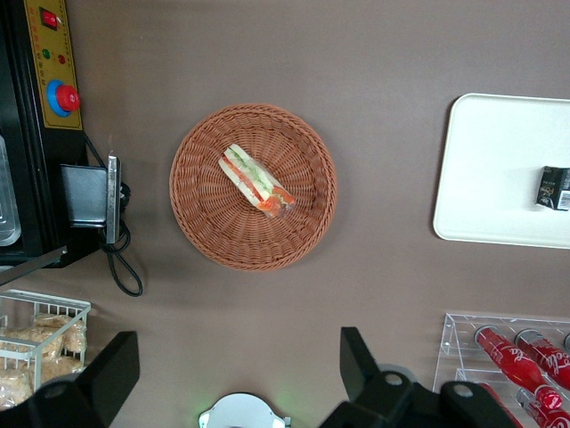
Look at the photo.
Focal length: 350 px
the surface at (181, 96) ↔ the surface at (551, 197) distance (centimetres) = 68.3
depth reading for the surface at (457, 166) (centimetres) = 63.1
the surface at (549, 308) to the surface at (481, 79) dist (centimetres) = 46.4
